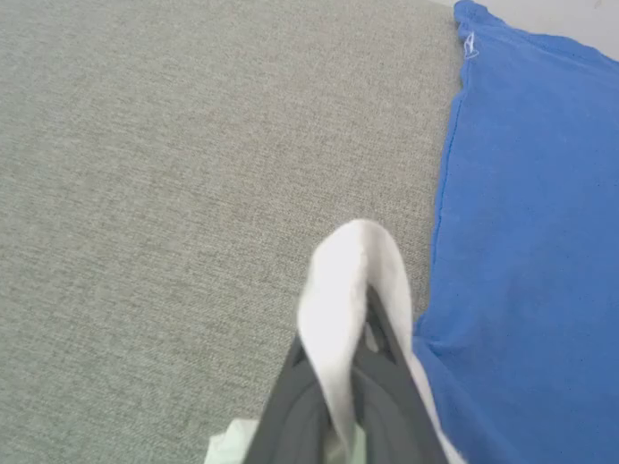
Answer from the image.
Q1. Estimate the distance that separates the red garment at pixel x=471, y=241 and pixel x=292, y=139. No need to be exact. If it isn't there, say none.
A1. none

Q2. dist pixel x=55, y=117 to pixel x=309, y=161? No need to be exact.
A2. ~11 centimetres.

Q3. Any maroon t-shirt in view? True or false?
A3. False.

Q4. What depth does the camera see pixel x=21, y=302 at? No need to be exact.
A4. ~16 centimetres.

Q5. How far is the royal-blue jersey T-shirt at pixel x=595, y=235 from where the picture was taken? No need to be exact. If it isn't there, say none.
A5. ~18 centimetres.

